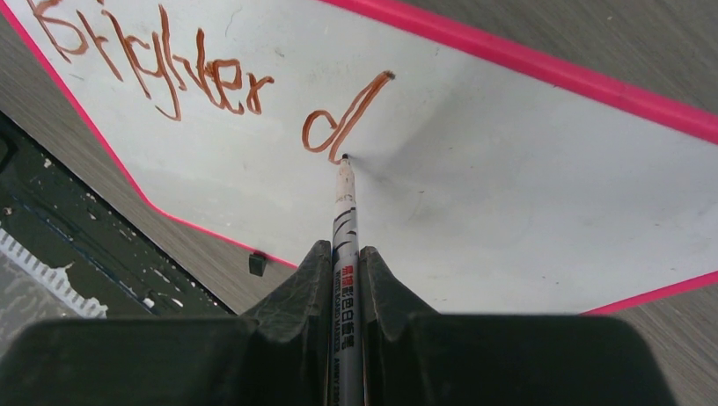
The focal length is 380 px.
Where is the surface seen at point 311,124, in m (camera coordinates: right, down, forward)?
(-0.021, -0.035, 0.169)

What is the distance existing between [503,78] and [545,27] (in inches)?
9.95

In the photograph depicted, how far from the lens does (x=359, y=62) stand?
0.131 m

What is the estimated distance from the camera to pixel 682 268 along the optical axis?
0.526 ft

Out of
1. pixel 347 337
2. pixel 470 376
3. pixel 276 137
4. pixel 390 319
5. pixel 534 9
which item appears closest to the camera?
pixel 470 376

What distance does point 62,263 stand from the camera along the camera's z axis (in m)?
0.408

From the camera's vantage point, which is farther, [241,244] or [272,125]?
[241,244]

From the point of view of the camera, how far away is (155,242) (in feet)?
1.297

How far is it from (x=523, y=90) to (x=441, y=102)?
1.06 inches

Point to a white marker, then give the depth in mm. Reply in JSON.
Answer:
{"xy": [343, 214], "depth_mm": 150}

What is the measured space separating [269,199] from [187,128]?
0.067m

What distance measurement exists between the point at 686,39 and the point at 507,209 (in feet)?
0.903

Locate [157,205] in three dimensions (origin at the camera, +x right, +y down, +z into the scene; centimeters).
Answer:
(-18.2, 0.2, 34.0)

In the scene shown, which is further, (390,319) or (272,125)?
(272,125)

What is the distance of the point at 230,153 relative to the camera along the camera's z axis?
217 millimetres

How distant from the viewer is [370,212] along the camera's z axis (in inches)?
8.50

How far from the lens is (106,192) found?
0.388 meters

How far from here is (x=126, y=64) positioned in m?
0.180
